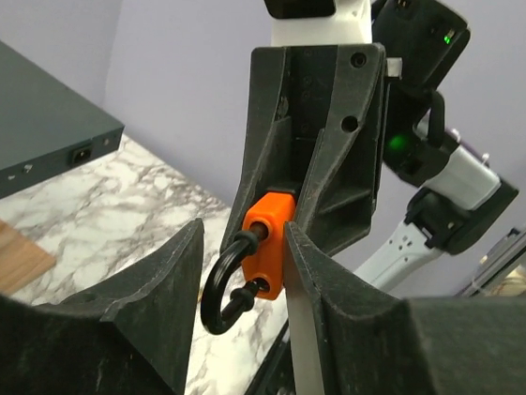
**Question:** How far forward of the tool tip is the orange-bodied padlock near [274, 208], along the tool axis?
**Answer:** 10 millimetres

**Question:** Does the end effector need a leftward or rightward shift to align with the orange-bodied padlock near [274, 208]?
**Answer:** right

